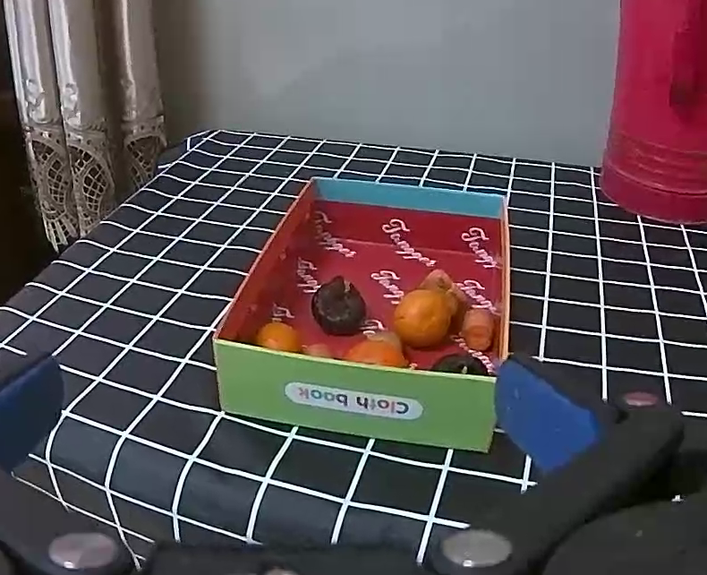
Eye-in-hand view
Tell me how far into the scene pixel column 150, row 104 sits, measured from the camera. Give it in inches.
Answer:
30.6 in
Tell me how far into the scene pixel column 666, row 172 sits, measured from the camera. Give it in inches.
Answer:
23.0 in
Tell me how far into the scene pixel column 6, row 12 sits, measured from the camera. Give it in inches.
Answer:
26.8 in
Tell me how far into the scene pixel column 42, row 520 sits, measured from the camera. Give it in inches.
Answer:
2.5 in
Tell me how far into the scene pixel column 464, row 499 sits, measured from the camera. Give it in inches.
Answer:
13.4 in
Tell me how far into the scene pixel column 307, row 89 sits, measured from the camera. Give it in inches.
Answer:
31.0 in
